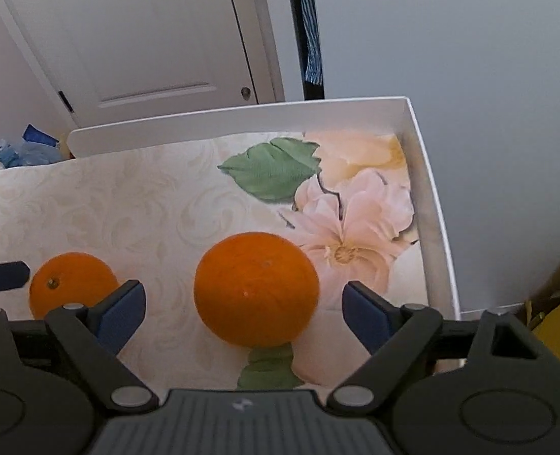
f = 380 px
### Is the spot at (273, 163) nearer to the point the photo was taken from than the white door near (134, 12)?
Yep

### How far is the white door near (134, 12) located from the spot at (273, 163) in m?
1.040 m

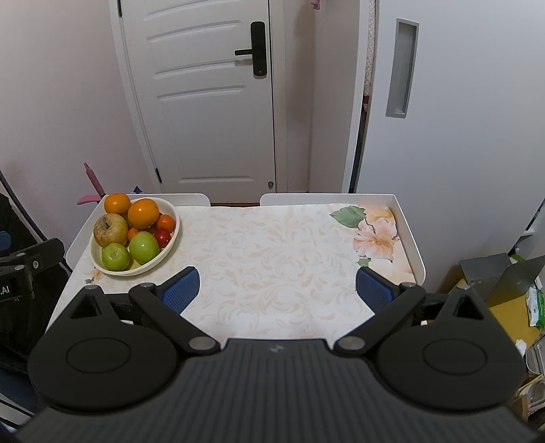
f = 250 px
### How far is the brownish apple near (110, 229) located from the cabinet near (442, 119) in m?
0.696 m

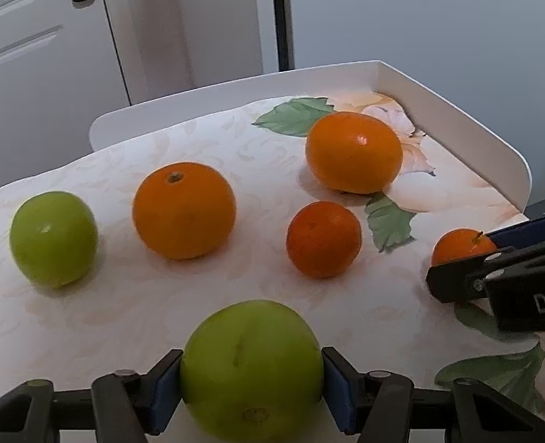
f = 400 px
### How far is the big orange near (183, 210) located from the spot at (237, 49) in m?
0.367 m

